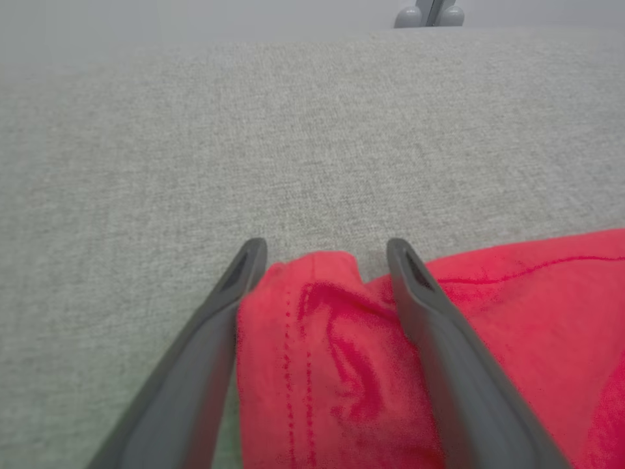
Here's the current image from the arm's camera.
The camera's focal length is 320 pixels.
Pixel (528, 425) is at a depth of 52 millimeters.
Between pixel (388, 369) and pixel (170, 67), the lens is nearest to pixel (388, 369).
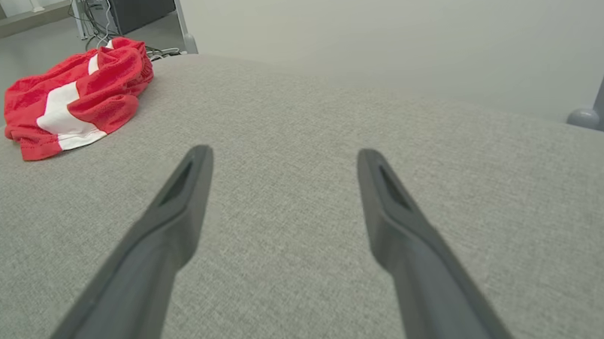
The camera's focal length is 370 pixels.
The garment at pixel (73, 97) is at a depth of 377 millimeters.
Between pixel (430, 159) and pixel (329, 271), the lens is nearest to pixel (329, 271).
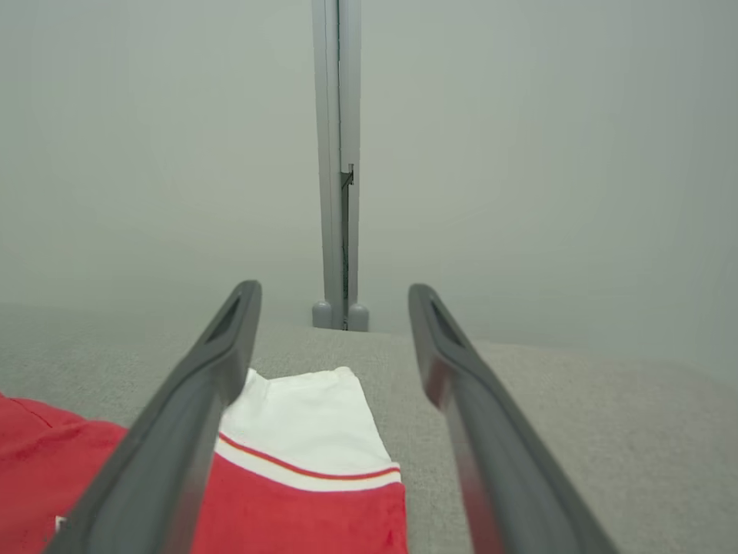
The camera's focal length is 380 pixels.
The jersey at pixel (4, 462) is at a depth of 229 millimeters.
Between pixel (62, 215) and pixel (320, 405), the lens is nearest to pixel (320, 405).
